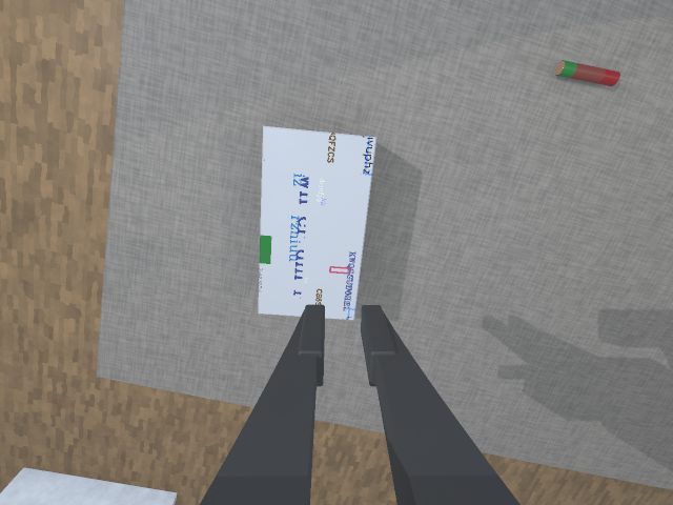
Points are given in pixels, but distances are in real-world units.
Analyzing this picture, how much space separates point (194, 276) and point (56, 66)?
98.1 centimetres

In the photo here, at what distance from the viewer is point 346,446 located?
1.34 m

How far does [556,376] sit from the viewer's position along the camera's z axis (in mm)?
357

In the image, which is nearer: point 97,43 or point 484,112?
point 484,112

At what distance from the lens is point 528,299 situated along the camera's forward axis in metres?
0.33

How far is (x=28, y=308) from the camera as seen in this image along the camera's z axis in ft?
3.69

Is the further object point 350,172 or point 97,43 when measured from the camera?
point 97,43

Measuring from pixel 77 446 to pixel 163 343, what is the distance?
4.607 feet

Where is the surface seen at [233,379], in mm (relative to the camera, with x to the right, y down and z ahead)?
(-101, 124, 348)

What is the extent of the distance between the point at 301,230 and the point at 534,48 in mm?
219

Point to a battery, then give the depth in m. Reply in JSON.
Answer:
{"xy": [587, 73], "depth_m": 0.259}

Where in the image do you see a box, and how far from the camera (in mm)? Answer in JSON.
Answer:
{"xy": [312, 220], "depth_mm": 240}

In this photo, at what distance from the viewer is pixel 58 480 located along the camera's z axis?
131.6cm

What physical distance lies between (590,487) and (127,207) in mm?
1944

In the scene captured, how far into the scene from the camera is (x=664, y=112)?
279 millimetres

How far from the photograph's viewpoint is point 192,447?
1322 mm

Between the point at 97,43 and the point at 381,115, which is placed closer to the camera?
the point at 381,115

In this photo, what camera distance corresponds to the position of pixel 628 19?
25.8 cm

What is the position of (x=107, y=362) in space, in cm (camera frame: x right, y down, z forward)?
(-21.8, 10.5, 33.8)
